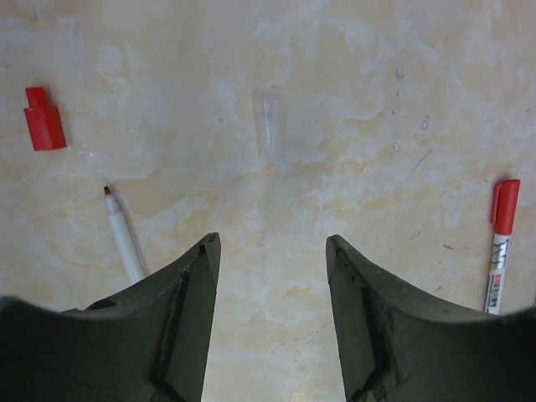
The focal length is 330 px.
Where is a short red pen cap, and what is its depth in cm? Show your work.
Location: (507, 188)
Endpoints: (499, 234), (508, 180)
Apparent span = √((508 - 499)² + (234 - 180)²) = 55 px
Actual span ≈ 4.1 cm
Depth = focal length × actual span / apparent span = 330 × 4.1 / 55 = 24.6 cm
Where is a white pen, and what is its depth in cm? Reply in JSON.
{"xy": [121, 234], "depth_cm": 20.5}
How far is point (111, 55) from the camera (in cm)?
18.2
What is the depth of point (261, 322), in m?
0.242
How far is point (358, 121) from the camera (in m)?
0.213
